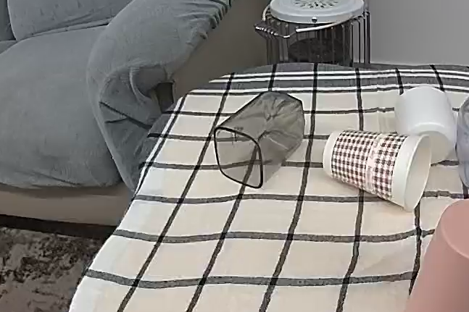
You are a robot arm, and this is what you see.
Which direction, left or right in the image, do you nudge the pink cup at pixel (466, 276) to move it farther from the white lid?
right
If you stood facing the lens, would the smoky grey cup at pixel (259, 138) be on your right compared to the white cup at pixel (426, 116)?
yes
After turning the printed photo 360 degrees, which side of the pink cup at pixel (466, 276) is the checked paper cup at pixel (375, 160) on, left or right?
left
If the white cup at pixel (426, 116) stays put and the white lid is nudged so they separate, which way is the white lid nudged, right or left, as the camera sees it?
left
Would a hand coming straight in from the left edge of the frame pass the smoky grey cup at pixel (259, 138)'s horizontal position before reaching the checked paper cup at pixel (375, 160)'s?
yes
